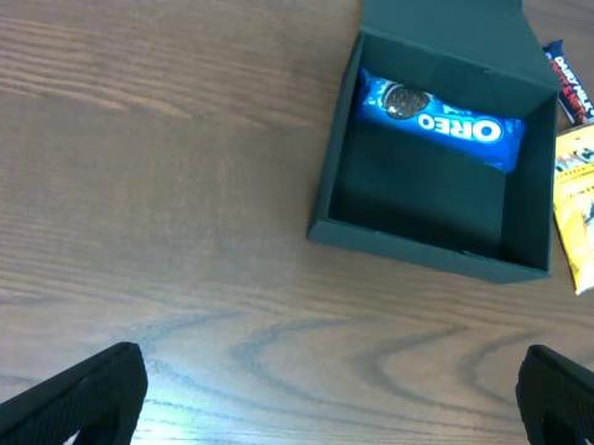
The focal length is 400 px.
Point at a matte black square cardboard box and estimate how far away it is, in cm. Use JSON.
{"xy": [417, 205], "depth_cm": 40.8}
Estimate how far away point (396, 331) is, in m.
0.376
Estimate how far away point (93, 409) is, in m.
0.077
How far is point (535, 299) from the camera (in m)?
0.406
